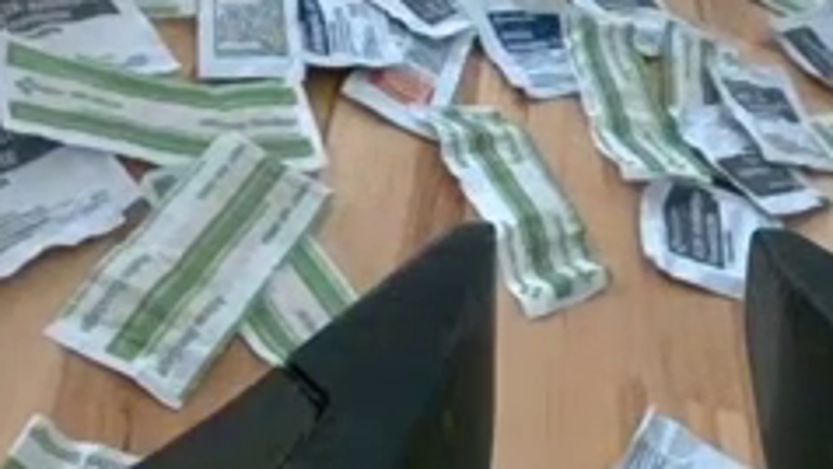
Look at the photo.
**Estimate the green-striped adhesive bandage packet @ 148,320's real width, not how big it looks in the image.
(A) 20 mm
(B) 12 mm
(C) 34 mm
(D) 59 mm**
(C) 34 mm

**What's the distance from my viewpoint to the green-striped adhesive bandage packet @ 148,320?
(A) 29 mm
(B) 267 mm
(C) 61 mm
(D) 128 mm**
(B) 267 mm

